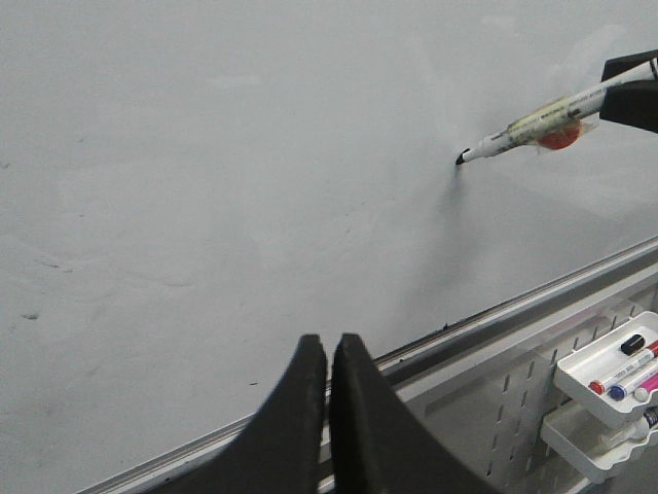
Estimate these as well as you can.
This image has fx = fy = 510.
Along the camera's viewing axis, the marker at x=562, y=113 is 30.4 centimetres out.
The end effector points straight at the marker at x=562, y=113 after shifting 14.2 centimetres to the right and 2.8 centimetres up.
